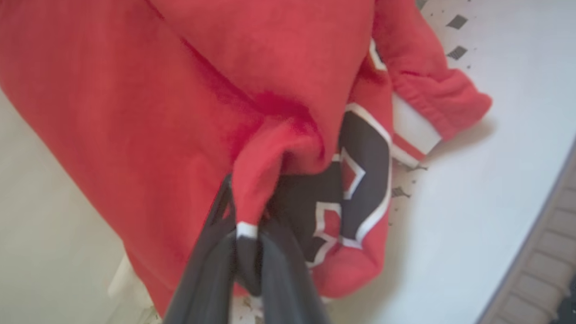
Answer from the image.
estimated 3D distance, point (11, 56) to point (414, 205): 17cm.
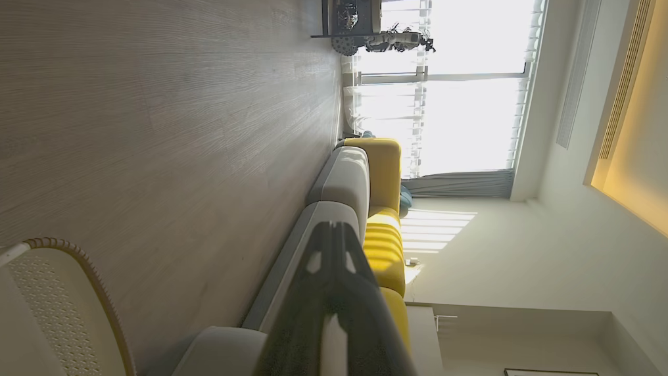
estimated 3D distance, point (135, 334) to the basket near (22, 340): 29cm.
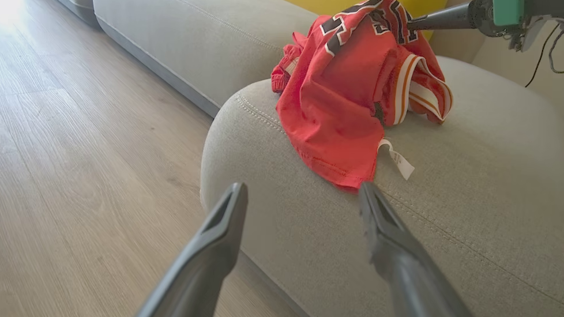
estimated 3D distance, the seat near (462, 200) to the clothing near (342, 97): 18cm.
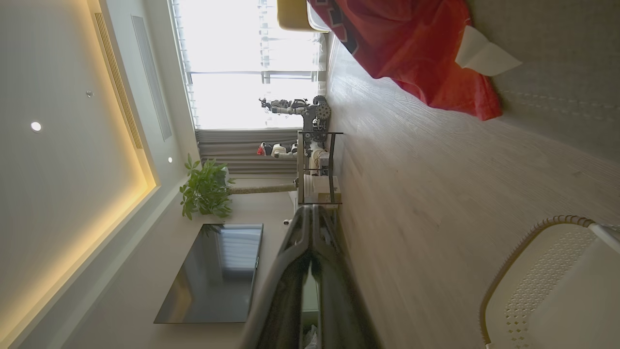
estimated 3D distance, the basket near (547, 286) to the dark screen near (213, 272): 269cm.
